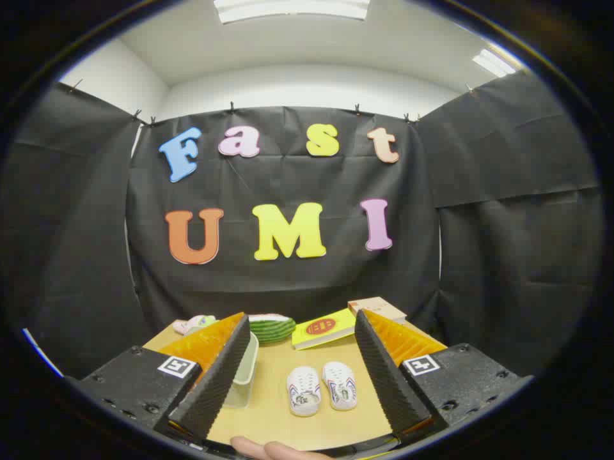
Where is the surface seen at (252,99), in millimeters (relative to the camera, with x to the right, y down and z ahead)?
(-359, -1015, 1077)

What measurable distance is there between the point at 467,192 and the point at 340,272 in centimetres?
90.0

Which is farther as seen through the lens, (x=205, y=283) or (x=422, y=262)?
(x=422, y=262)

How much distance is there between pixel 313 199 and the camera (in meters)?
1.067

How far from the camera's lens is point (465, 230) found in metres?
0.926

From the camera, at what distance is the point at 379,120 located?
1.139 metres

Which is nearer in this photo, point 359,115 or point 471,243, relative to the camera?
point 471,243

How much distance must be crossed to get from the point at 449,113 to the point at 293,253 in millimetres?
1398

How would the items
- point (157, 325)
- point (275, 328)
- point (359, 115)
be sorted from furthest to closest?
point (359, 115) → point (157, 325) → point (275, 328)

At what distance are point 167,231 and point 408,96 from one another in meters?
2.112

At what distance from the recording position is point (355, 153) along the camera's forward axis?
1.104 metres

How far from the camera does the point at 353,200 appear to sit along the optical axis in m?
1.088

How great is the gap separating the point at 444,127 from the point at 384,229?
88.3 centimetres

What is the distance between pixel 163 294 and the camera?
0.891m

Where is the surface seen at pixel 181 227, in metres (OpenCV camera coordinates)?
(-0.664, -0.016, 0.952)

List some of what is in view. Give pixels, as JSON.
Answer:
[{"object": "translucent storage box", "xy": [244, 374]}]

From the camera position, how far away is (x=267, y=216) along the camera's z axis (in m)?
1.024

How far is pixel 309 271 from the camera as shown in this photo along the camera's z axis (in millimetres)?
1025
